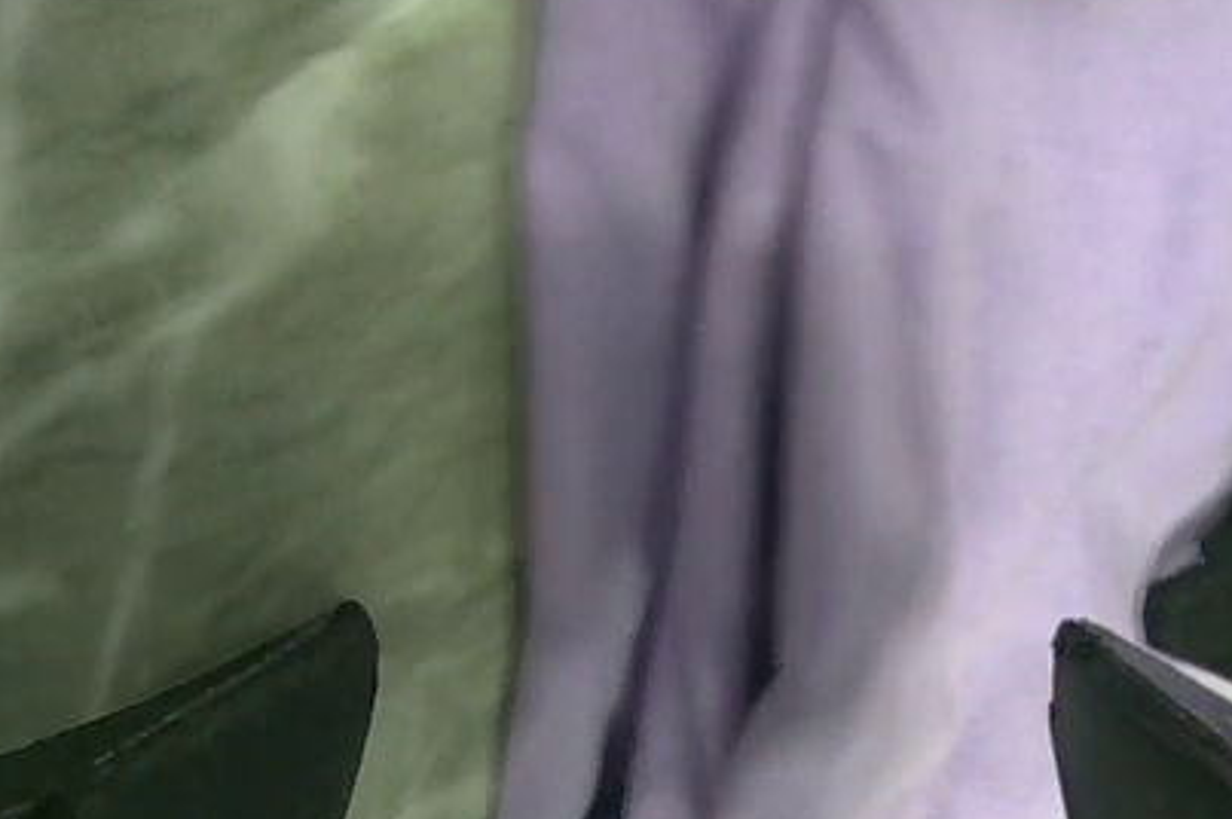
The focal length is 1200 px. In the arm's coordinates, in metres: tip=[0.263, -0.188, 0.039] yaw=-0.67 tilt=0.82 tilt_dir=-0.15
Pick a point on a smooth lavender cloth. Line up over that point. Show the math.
Smooth lavender cloth: pixel (900, 307)
Spot straight below the gripper: (591, 565)
Gap right in the image ≈ 0.035 m
Gap up in the image ≈ 0.036 m
Image right, in the arm's axes = (cos(yaw), sin(yaw)) = (cos(-0.67), sin(-0.67)) = (0.784, -0.621)
Image up, in the arm's axes = (-sin(yaw), cos(yaw)) = (0.621, 0.784)
Move = gap right * image right + gap up * image up = 0.035 * (0.784, -0.621) + 0.036 * (0.621, 0.784) = (0.050, 0.006) m
Goal = tip + move = (0.263, -0.188) + (0.050, 0.006) = (0.313, -0.182) m
Length of the move = sqrt(0.050^2 + 0.006^2) = 0.050 m
Already lined up (within 0.02 m)? 0.050 >= 0.02, so no
